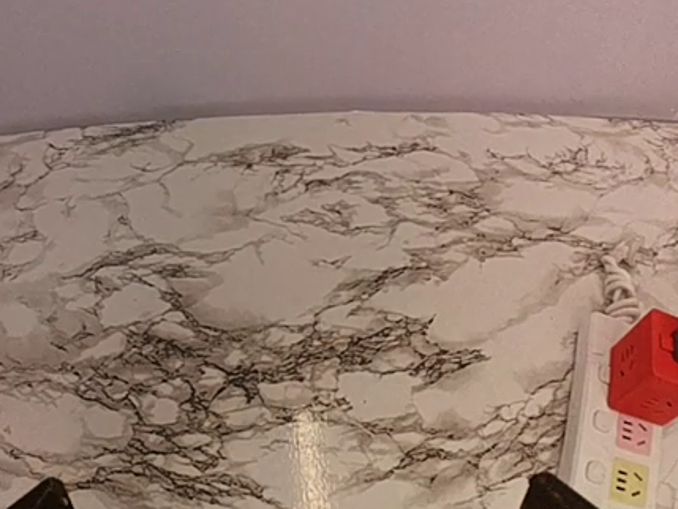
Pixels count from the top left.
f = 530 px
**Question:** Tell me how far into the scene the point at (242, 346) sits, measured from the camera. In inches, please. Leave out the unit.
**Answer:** 15.8

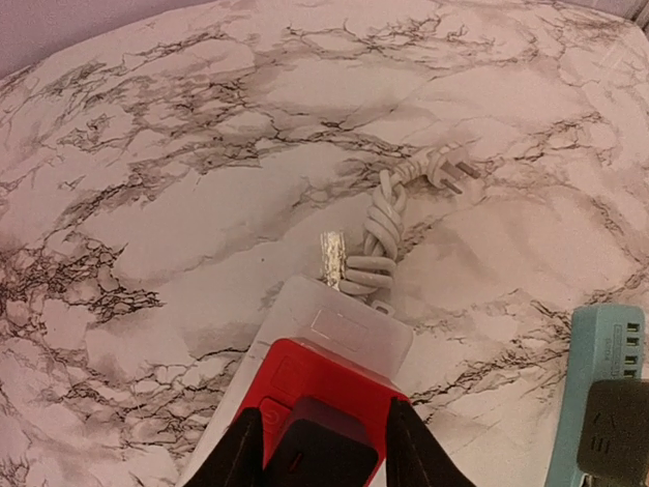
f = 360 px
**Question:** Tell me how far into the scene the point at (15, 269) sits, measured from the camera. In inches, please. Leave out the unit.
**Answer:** 9.7

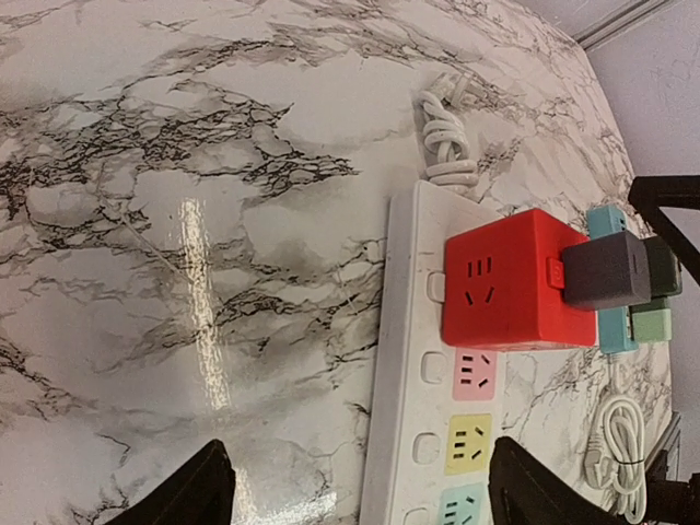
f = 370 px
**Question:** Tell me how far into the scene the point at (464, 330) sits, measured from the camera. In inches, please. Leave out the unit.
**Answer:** 6.7

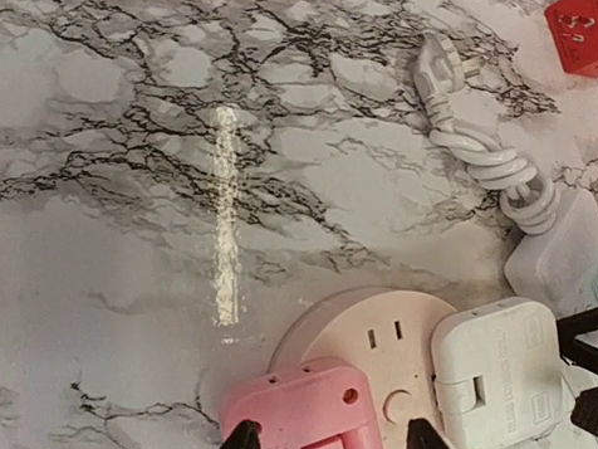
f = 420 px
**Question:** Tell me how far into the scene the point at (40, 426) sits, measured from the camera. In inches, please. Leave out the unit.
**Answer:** 5.6

